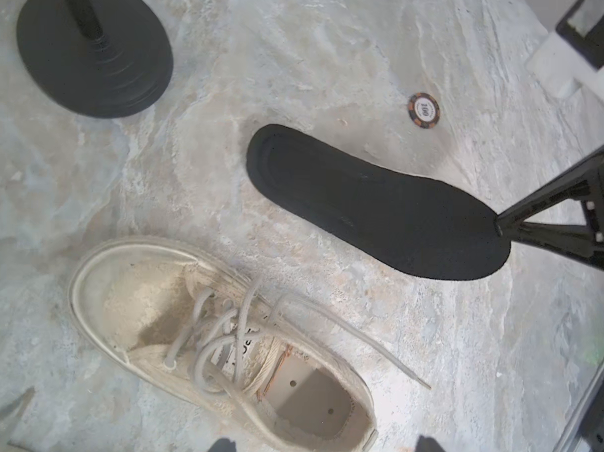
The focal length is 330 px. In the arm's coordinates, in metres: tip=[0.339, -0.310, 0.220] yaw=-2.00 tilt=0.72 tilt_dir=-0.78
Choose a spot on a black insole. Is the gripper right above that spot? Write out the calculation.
Black insole: pixel (371, 208)
Going straight down, the gripper lands at: (264, 377)
Error right in the picture ~ 0.099 m
Error up in the picture ~ 0.138 m
Picture right, in the arm's axes = (cos(yaw), sin(yaw)) = (cos(-2.00), sin(-2.00)) = (-0.416, -0.909)
Picture up, in the arm's axes = (-sin(yaw), cos(yaw)) = (0.909, -0.416)
Move = error right * picture right + error up * picture up = 0.099 * (-0.416, -0.909) + 0.138 * (0.909, -0.416) = (0.084, -0.147) m
New position = tip + move = (0.339, -0.310) + (0.084, -0.147) = (0.423, -0.457) m
Length of the move = sqrt(0.084**2 + (-0.147)**2) = 0.169 m
Lined up (within 0.02 m)? 0.169 >= 0.02, so no
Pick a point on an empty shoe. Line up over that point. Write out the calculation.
Empty shoe: pixel (225, 338)
Going straight down, the gripper lands at: (264, 377)
Error right in the picture ~ -0.029 m
Error up in the picture ~ 0.026 m
Picture right, in the arm's axes = (cos(yaw), sin(yaw)) = (cos(-2.00), sin(-2.00)) = (-0.416, -0.909)
Picture up, in the arm's axes = (-sin(yaw), cos(yaw)) = (0.909, -0.416)
Move = error right * picture right + error up * picture up = -0.029 * (-0.416, -0.909) + 0.026 * (0.909, -0.416) = (0.036, 0.016) m
New position = tip + move = (0.339, -0.310) + (0.036, 0.016) = (0.375, -0.294) m
Length of the move = sqrt(0.036**2 + 0.016**2) = 0.039 m
Lined up before the move (within 0.02 m)? 0.039 >= 0.02, so no
